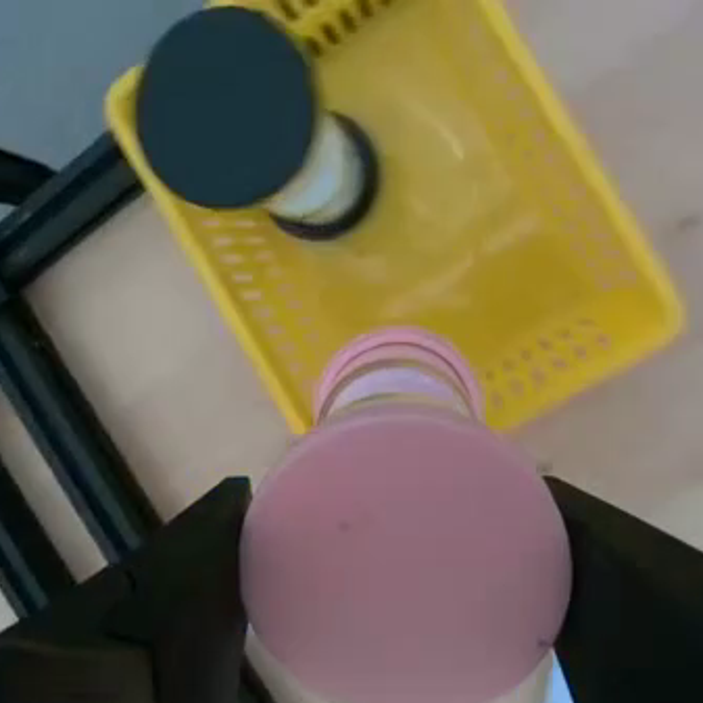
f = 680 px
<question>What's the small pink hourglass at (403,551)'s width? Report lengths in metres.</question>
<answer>Approx. 0.041 m</answer>
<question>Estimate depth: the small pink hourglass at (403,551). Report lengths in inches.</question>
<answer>Approx. 3.3 in</answer>
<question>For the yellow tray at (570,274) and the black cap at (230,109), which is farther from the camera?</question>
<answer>The yellow tray</answer>
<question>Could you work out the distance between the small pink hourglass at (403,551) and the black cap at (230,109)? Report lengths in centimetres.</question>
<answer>Approx. 10.9 cm</answer>
